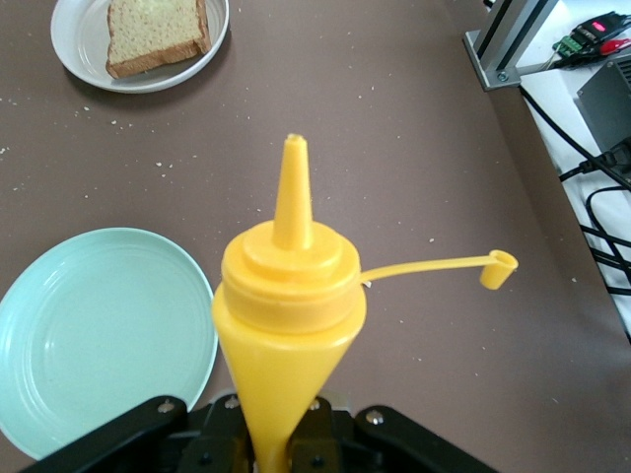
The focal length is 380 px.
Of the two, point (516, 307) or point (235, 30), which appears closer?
point (516, 307)

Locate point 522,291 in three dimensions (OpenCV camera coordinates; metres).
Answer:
(0.194, 0.051, 0.361)

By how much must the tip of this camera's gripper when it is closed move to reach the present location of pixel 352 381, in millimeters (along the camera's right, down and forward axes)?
(41, 68, 174)

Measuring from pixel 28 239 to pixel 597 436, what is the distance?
1.829ft

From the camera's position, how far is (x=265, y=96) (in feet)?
1.39

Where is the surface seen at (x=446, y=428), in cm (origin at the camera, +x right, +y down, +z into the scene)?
(11.0, 16.4, 32.6)

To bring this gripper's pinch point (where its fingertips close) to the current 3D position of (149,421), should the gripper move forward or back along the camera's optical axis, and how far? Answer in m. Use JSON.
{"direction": "back", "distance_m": 0.060}

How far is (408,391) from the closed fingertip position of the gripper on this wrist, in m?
0.21

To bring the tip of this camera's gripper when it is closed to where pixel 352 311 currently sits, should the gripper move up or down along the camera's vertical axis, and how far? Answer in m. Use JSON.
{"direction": "up", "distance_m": 0.040}

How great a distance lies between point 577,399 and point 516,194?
0.20 meters

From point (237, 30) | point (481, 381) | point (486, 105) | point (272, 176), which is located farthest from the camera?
point (237, 30)

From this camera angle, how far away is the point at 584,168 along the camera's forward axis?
1.260ft

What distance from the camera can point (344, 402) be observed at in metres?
0.33

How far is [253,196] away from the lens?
1.277 feet

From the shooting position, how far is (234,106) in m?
0.42

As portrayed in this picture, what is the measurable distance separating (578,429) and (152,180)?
0.46 metres

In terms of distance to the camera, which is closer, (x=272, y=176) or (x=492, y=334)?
(x=492, y=334)

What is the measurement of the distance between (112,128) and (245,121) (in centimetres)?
14.5

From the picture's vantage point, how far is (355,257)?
10.5 cm

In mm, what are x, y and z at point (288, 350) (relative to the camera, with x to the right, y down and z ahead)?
(-7, 27, 93)

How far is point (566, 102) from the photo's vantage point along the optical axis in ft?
1.41

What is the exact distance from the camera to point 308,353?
0.10 metres

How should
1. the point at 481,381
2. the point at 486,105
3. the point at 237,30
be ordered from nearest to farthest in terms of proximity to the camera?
the point at 481,381
the point at 486,105
the point at 237,30

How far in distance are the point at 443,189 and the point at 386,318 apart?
0.14 meters

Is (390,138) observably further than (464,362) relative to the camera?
Yes

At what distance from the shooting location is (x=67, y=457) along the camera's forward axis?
9.3 cm

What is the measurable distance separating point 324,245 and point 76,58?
0.46 meters
